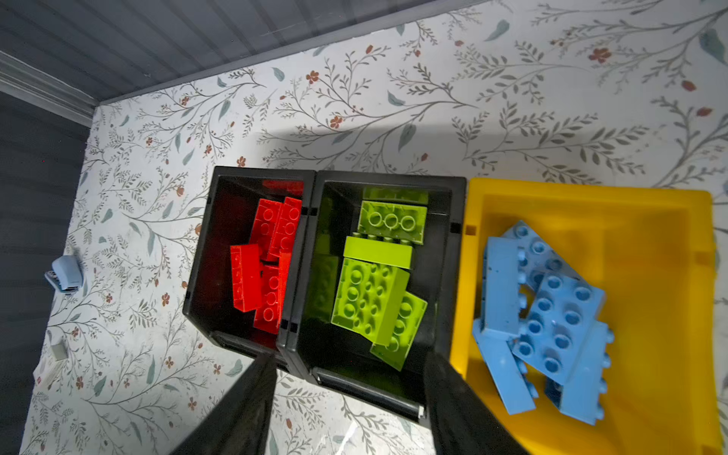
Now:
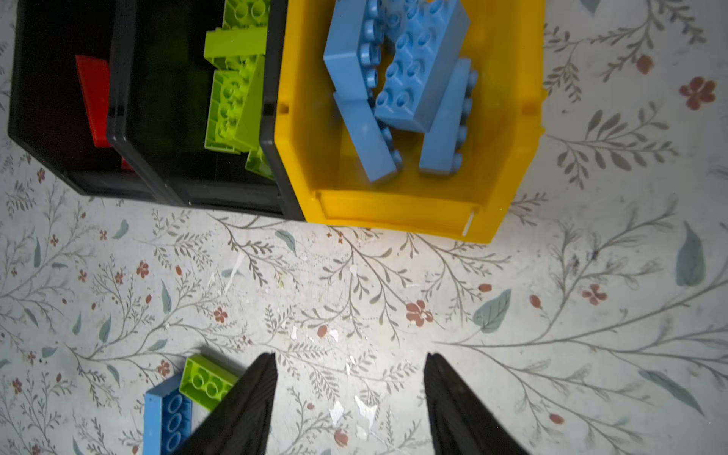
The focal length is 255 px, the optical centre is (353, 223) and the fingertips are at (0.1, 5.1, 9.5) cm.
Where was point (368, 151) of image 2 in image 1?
[506, 385]
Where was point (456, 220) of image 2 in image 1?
out of view
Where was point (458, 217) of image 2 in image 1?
out of view
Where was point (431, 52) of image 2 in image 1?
[580, 330]
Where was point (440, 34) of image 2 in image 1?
[587, 317]
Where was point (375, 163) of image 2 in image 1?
[513, 398]
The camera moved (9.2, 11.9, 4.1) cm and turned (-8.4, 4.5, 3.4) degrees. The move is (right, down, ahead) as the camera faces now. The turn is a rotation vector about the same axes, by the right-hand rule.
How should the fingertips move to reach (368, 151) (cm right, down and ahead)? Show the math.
In image 1: (506, 385)
Lens distortion: small, but non-square pixels can throw off triangulation
Depth: about 16.7 cm
Right of the camera: about 1.0 cm
Down from the camera: about -4.4 cm
Offset = (right, down, depth) - fingertips = (1.0, -4.4, 16.7) - (0.1, 5.1, 9.5) = (0.9, -9.5, 7.2) cm
Would closing now pinch that exact spot? no
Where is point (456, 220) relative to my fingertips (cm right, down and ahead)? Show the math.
In image 1: out of view, so can't triangulate
Depth: about 14.8 cm
Right of the camera = (x - centre x) * depth / focal length = (456 - 353) * 14.8 / 255 = 6.0 cm
Down from the camera = (y - centre y) * depth / focal length = (220 - 223) * 14.8 / 255 = -0.2 cm
Offset = (right, down, depth) - fingertips = (6.0, -0.2, 14.8) - (0.1, 5.1, 9.5) = (5.9, -5.3, 5.3) cm
Would closing now pinch that exact spot? no
